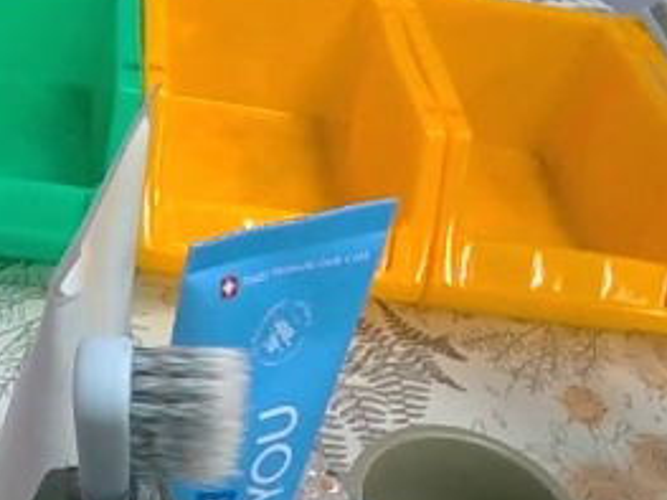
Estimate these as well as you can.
**Please tell me the depth of the tubes at (280,374) as seen from the camera. (in meters) Tell me briefly.**
The camera is 0.203 m from the tubes at (280,374).

**Please tell me the depth of the point at (505,115) as seen from the camera. (in meters) Tell me briefly.**
The camera is 0.604 m from the point at (505,115).

**Please tell me the depth of the pale toothbrush at (163,404) as seen from the camera. (in meters) Tell me briefly.**
The camera is 0.125 m from the pale toothbrush at (163,404).

**Please tell me the depth of the point at (3,120) as seen from the camera. (in meters) Tell me briefly.**
The camera is 0.510 m from the point at (3,120).

**Please tell me the depth of the point at (622,303) as seen from the camera. (in meters) Tell me briefly.**
The camera is 0.469 m from the point at (622,303).

